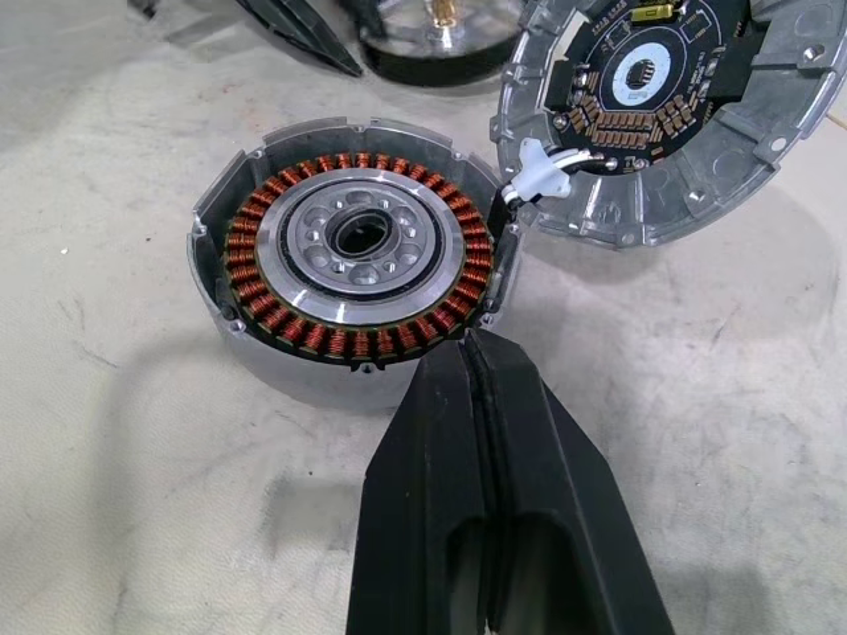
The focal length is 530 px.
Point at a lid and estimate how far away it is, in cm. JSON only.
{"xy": [695, 93], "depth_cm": 10.9}
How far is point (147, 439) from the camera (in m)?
0.126
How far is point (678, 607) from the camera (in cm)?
11.5
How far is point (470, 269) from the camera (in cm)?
13.5
